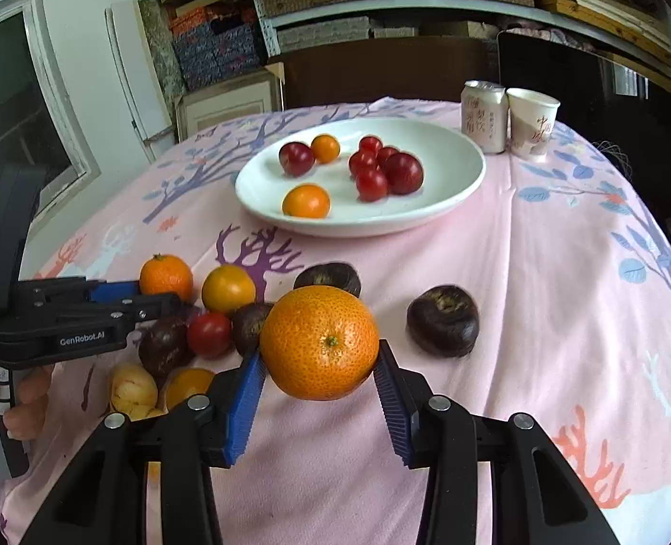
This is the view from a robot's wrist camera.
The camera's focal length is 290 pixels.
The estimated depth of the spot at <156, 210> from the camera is 35.3 centimeters.
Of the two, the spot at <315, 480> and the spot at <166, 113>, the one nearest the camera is the spot at <315, 480>.
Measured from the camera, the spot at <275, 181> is 32.3 centimeters away.
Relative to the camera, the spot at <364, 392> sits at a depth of 14.8 centimeters.
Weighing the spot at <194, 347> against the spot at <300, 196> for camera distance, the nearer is the spot at <194, 347>.
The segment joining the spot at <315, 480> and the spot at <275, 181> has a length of 29.8 centimeters.
